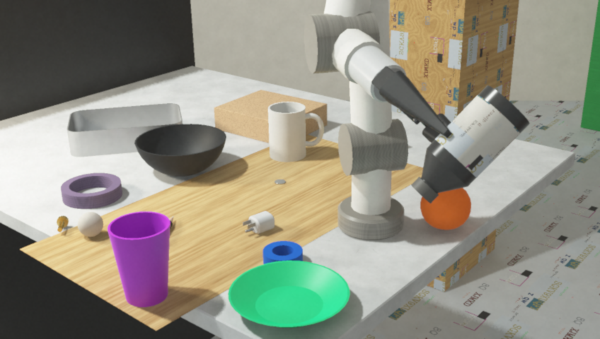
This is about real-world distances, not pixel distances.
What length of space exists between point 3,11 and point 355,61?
1.035m

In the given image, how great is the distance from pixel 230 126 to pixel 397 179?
1.389ft

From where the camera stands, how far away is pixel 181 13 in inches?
81.19

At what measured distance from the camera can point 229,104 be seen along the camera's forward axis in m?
1.640

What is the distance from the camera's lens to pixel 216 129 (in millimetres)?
1464

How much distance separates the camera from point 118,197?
131.1cm

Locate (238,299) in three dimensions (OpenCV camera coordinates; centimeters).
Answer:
(-8.2, 17.2, 98.1)

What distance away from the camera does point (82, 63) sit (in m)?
1.851

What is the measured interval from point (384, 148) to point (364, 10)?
21.2 cm

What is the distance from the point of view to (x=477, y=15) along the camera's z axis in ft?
7.931

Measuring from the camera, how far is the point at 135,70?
6.515 feet

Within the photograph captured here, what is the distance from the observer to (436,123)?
0.803 metres

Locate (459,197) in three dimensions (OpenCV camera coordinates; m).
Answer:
(0.248, 0.043, 1.152)

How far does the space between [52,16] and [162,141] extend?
0.520 m

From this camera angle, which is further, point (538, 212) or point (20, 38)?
point (538, 212)

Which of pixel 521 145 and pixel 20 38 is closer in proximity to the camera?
pixel 521 145

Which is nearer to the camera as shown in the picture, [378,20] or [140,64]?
[378,20]

